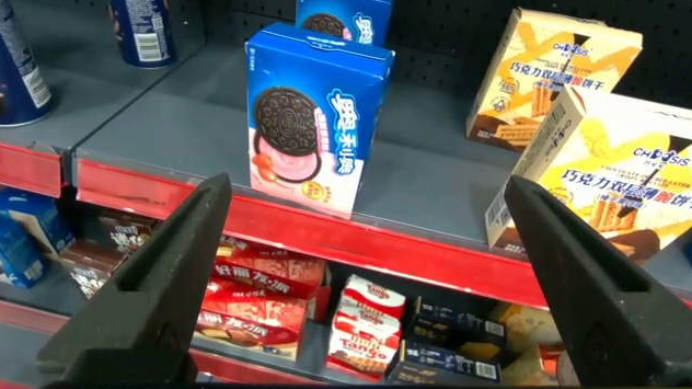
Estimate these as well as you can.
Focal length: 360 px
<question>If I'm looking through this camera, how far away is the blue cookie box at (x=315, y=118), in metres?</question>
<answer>0.27</answer>
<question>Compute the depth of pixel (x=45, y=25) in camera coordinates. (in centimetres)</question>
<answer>50</answer>
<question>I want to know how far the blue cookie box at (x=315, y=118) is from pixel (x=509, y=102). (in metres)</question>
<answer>0.27</answer>
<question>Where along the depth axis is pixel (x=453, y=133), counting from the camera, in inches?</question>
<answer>18</answer>
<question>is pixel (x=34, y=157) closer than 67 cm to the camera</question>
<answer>yep</answer>
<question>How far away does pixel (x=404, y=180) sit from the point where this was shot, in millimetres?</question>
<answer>380</answer>
